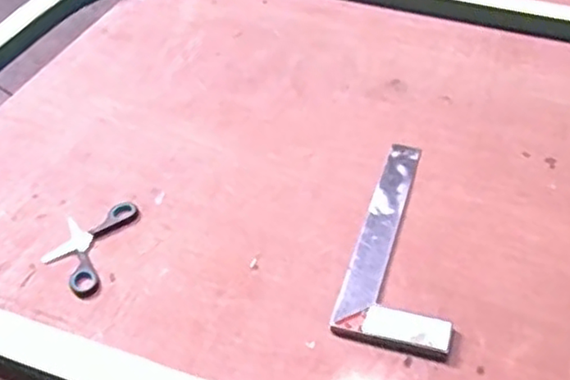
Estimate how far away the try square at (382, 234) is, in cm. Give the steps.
Edge pixels: (420, 149), (371, 343)
Physical size across the line of sight ≈ 23.7 cm
Size in pixels = sqrt((420 - 371)^2 + (343 - 149)^2) = 200 px
Focal length ≈ 650 px
Depth = focal length * physical size / size in pixels = 650 * 23.7 / 200 = 77.0 cm
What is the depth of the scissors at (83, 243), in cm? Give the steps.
Edge pixels: (132, 202), (72, 291)
Physical size across the line of sight ≈ 12.7 cm
Size in pixels = sqrt((132 - 72)^2 + (291 - 202)^2) = 107 px
Depth = focal length * physical size / size in pixels = 650 * 12.7 / 107 = 77.1 cm
